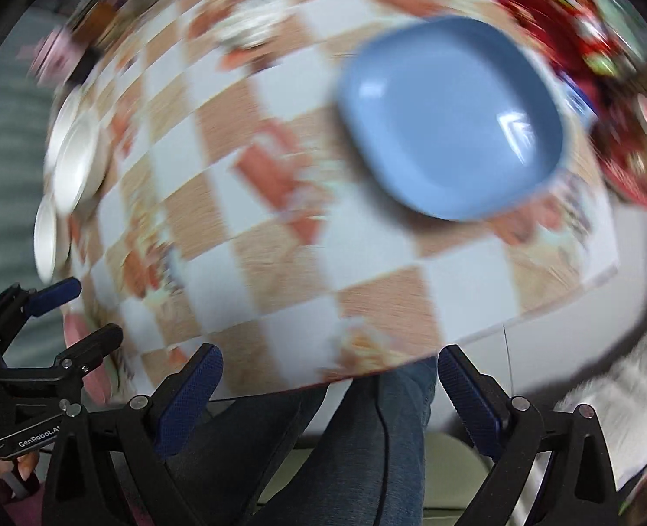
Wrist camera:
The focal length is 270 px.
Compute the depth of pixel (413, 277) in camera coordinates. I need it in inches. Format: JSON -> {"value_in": 7.6}
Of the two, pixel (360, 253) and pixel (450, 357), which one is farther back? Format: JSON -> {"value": "pixel (360, 253)"}
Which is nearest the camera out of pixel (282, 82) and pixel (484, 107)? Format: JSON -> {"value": "pixel (484, 107)"}
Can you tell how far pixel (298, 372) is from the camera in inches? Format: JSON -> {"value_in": 8.5}
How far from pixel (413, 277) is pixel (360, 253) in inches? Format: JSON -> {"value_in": 1.7}
